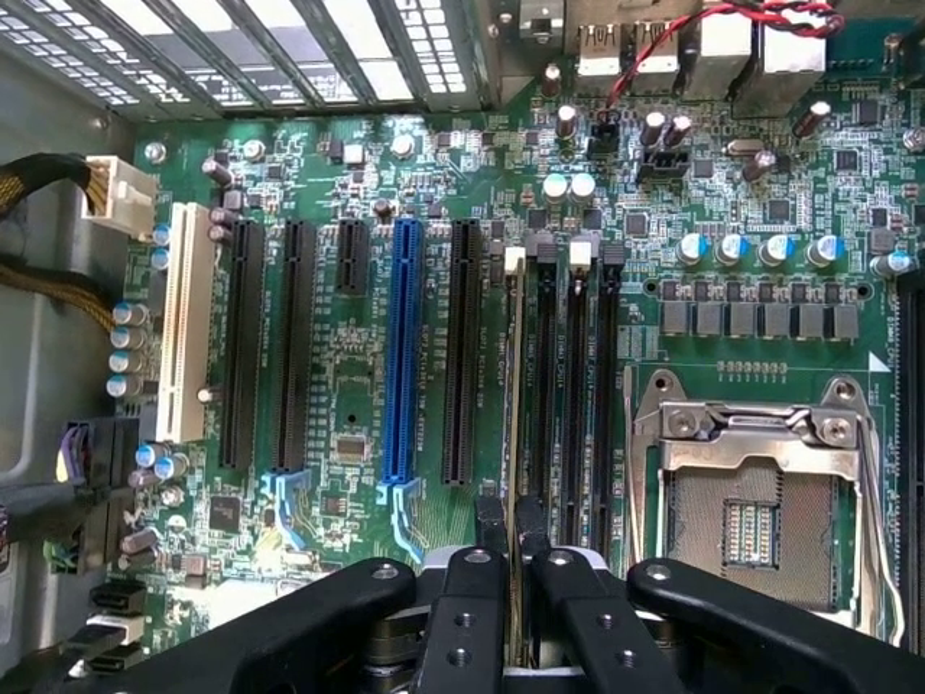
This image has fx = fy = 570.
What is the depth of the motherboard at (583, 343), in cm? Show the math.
Actual size: about 26.8 cm
Endpoints: (121, 351), (896, 339)
Apparent size = sqrt((896 - 121)^2 + (351 - 339)^2) = 775 px
Depth = focal length * actual size / apparent size = 570 * 26.8 / 775 = 19.7 cm
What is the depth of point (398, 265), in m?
0.20
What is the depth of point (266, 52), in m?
0.17
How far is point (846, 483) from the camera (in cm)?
17.6
